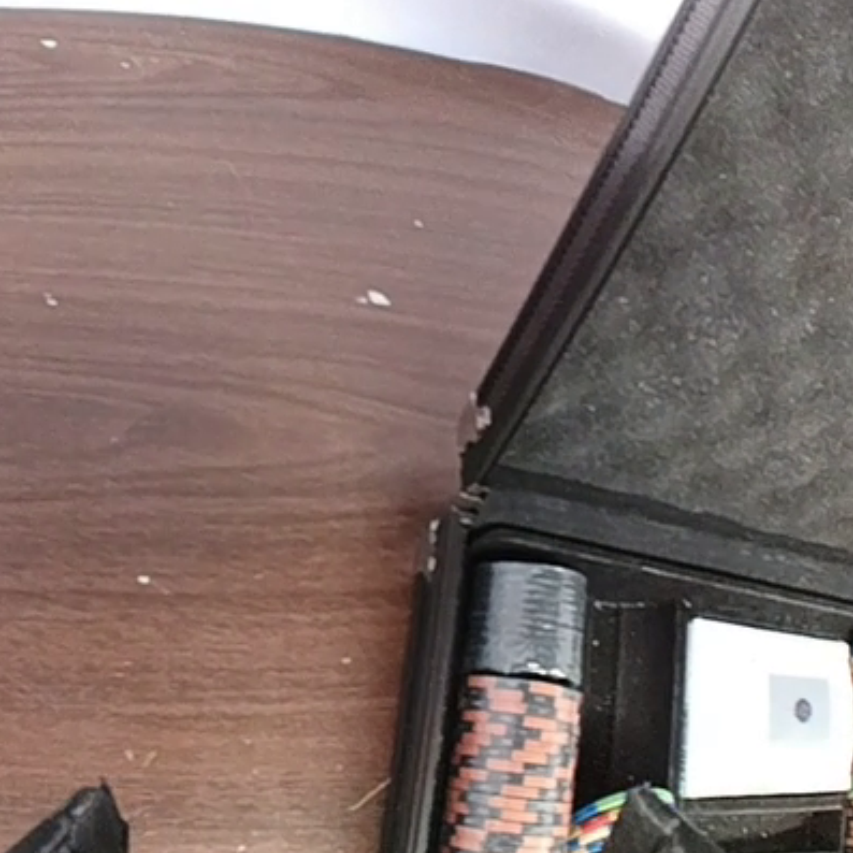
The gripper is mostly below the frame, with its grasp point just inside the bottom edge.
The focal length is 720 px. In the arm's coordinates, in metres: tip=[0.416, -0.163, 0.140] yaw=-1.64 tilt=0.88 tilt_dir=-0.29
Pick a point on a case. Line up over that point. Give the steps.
Case: pixel (742, 415)
Spot straight below the gripper: (257, 793)
Offset right in the image ≈ 0.138 m
Offset up in the image ≈ 0.110 m
Image right, in the arm's axes = (cos(yaw), sin(yaw)) = (cos(-1.64), sin(-1.64)) = (-0.069, -0.998)
Image up, in the arm's axes = (-sin(yaw), cos(yaw)) = (0.998, -0.069)
Move = offset right · image right + offset up · image up = 0.138 · (-0.069, -0.998) + 0.110 · (0.998, -0.069) = (0.100, -0.145) m
Target = tip + move = (0.416, -0.163) + (0.100, -0.145) = (0.516, -0.308) m
Distance to move = √(0.100² + (-0.145)²) = 0.176 m
Lined up to begin with (within 0.02 m)? 0.176 ≥ 0.02, so no
